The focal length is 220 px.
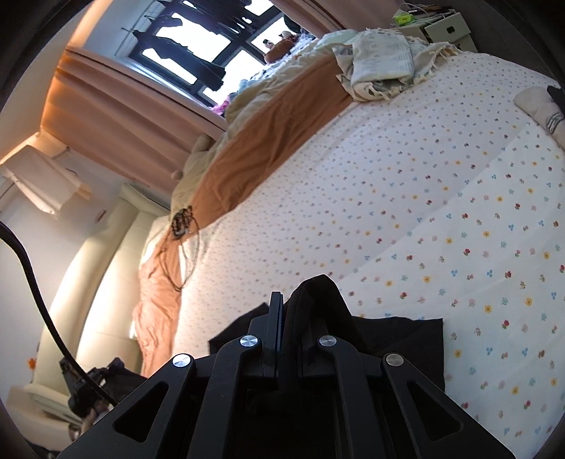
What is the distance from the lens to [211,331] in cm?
47.6

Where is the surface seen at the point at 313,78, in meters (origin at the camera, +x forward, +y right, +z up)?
(0.565, 0.092, 0.543)

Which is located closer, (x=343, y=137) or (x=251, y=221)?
(x=343, y=137)

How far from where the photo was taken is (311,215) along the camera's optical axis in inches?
15.90

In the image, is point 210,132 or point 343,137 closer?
point 343,137

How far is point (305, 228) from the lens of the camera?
0.40m

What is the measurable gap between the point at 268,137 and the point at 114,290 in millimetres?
1223

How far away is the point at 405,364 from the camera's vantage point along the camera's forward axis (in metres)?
0.06

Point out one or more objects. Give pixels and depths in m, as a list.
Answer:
- black garment (396, 339): 0.166 m
- flower-print white sheet (406, 198): 0.254 m

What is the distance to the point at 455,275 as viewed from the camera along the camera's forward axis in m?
0.16

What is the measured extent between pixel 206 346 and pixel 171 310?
44.2 centimetres

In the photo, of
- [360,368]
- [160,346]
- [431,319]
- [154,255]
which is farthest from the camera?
[154,255]

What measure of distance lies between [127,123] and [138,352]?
1.55m

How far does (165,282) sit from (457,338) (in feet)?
3.31

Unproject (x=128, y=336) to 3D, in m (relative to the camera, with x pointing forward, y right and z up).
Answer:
(0.894, -0.877, -0.521)

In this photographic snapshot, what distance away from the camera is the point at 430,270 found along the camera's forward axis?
0.611 ft

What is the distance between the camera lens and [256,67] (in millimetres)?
1691

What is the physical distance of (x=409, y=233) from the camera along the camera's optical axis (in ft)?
0.75
